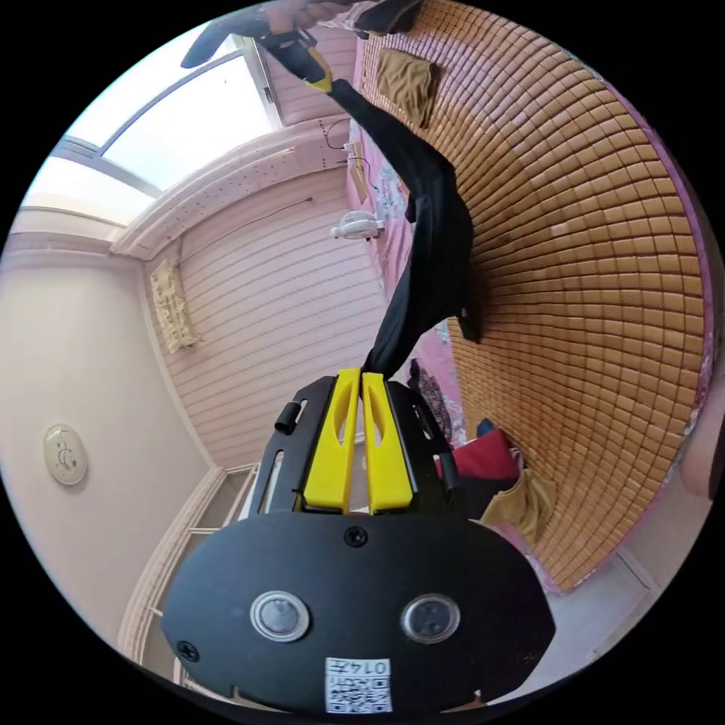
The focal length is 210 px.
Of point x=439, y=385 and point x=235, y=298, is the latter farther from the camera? yep
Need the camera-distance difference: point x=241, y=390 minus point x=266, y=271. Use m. 0.28 m
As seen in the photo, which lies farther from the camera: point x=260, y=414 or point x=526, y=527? point x=260, y=414
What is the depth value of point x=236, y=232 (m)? 1.58 m
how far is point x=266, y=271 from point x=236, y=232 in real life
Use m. 0.56 m
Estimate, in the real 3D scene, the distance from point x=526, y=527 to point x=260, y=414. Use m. 2.33 m
